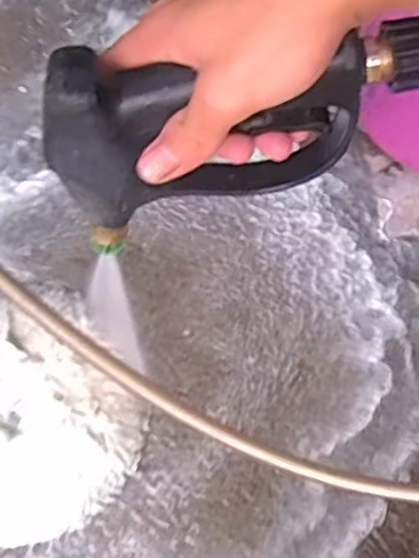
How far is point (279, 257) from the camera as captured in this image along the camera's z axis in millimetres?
748

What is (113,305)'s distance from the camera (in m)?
0.73

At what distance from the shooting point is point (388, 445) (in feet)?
2.30

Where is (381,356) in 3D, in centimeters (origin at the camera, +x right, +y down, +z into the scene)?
(17.0, 7.4, 72.0)

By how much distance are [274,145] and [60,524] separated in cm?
47.3

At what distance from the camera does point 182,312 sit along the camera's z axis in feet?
2.41

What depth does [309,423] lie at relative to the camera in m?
0.71

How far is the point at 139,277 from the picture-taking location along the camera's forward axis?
747mm

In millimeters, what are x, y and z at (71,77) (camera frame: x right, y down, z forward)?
(-55, -82, 296)

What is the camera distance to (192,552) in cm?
68.8

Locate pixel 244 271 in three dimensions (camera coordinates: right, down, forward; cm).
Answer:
(3.7, -1.0, 74.5)

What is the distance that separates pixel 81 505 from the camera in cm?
69.1

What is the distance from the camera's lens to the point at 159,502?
69.6 centimetres
